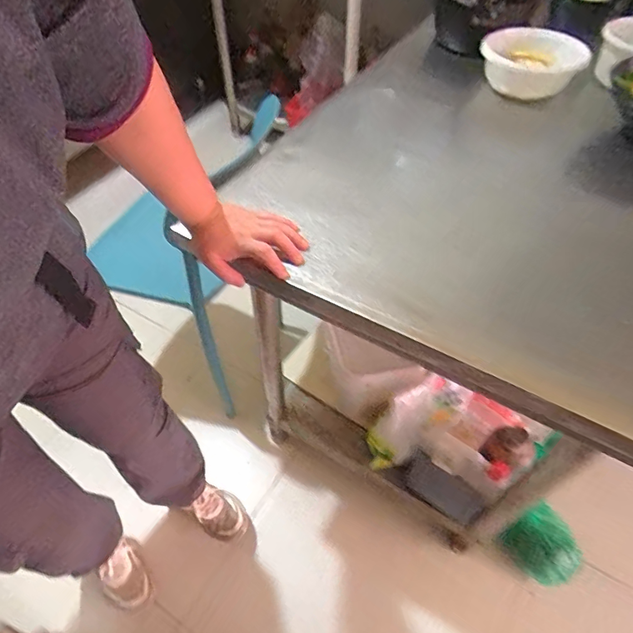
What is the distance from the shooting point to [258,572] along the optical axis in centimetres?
99.0

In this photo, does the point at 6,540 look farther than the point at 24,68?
Yes

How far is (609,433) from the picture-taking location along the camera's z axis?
17.57 inches

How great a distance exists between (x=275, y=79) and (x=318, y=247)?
1.888 m

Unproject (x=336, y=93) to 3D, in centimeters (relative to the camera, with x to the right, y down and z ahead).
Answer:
(6.9, -81.4, 166.8)

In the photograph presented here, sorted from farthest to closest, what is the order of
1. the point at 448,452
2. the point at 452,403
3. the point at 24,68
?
the point at 452,403 > the point at 448,452 > the point at 24,68

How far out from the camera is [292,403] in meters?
1.102

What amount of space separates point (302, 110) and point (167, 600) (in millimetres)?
1727

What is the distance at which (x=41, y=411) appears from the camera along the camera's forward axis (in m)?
0.620

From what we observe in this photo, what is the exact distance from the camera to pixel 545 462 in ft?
2.183

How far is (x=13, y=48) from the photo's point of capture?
23.0 cm

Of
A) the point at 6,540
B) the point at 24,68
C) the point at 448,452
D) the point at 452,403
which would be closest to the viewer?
the point at 24,68

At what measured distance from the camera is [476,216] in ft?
3.652

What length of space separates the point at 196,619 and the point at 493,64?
125.5cm

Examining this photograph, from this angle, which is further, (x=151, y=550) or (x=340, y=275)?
(x=151, y=550)

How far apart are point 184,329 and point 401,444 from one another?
78.4cm

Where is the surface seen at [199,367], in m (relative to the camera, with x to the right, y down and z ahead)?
(-0.368, 0.162, 1.356)

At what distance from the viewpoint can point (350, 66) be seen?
5.300 feet

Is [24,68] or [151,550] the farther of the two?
[151,550]

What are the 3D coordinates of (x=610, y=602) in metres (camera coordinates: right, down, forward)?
(0.653, 0.639, 0.985)

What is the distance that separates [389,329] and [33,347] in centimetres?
37.2

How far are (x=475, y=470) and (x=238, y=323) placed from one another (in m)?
0.769

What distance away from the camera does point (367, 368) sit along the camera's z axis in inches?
37.38
